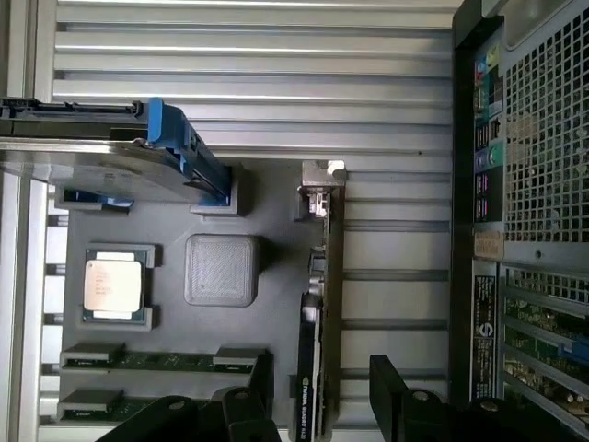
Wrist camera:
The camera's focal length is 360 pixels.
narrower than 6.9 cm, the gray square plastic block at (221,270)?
Yes.
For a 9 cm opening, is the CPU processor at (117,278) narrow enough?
Yes.
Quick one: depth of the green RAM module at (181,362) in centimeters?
26.6
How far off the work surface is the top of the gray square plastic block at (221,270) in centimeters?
14.7
